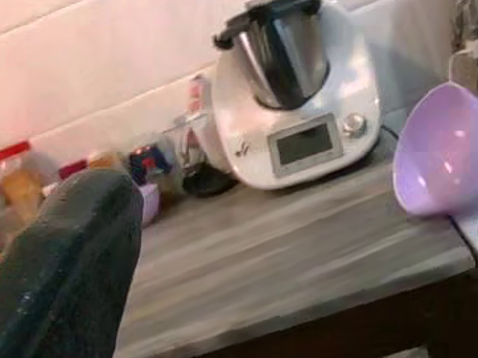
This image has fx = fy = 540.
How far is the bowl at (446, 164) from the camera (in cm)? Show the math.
Actual span ≈ 13.5 cm
Opposite edges: (446, 83), (446, 213)
Span in the image = 213 − 83 = 130 px
Distance = focal length × actual span ÷ span in the image = 540 × 13.5 ÷ 130 = 56.1 cm
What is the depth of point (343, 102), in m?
0.876
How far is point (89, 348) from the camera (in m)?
0.073
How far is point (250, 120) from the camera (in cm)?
92.4
